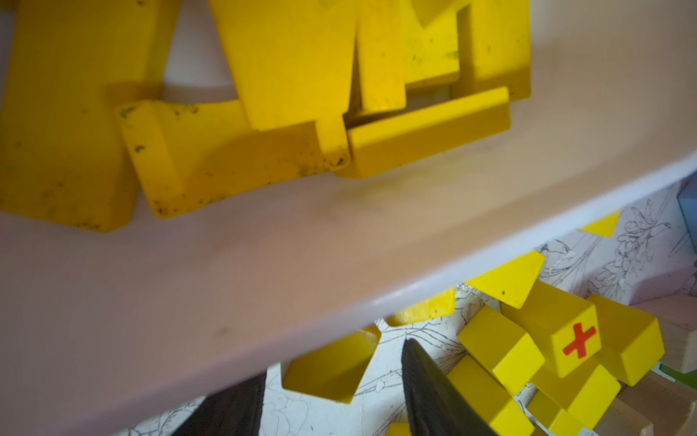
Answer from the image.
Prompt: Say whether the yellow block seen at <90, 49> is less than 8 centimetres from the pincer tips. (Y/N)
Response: N

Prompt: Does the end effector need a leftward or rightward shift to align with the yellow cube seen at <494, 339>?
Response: right

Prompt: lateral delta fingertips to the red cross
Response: right 11.9 centimetres

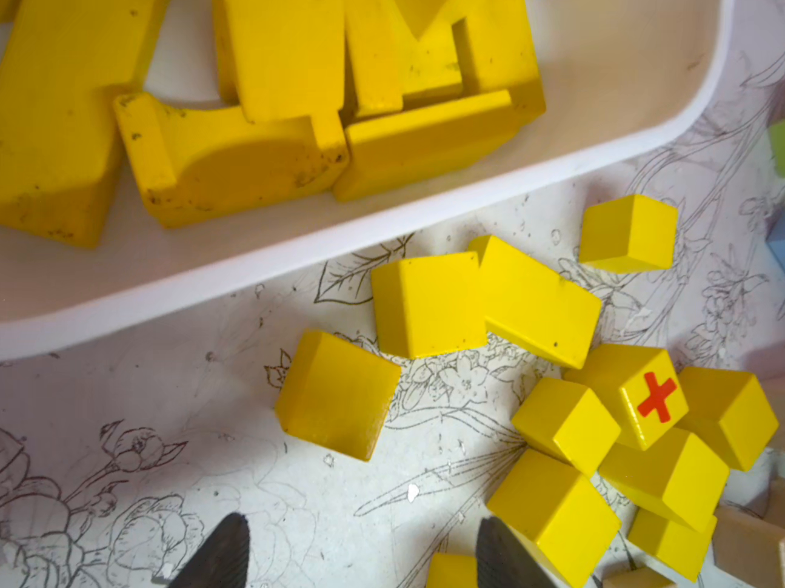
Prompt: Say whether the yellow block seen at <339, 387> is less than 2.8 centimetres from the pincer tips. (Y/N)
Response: N

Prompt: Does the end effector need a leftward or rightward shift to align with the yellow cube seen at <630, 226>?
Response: right

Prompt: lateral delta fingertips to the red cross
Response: right 11.7 centimetres

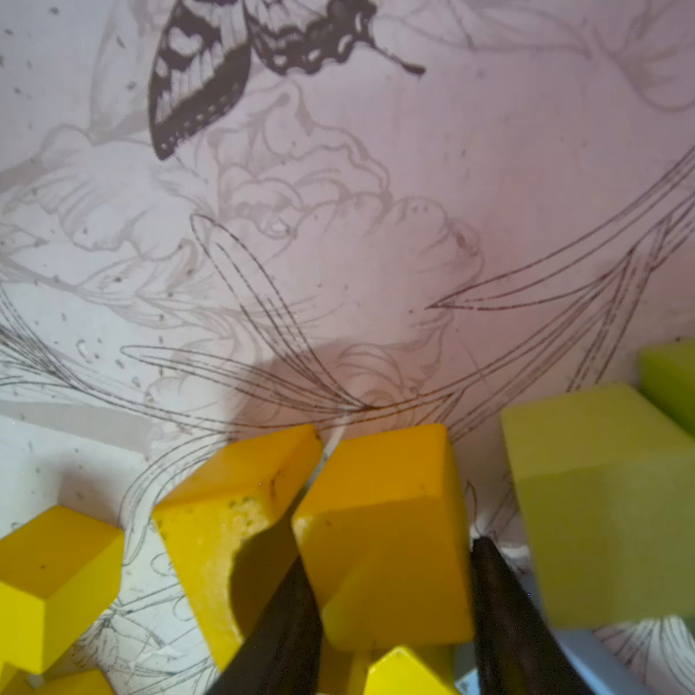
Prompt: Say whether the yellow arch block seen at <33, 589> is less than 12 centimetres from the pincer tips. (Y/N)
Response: Y

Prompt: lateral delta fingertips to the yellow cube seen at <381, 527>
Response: left 0.3 centimetres

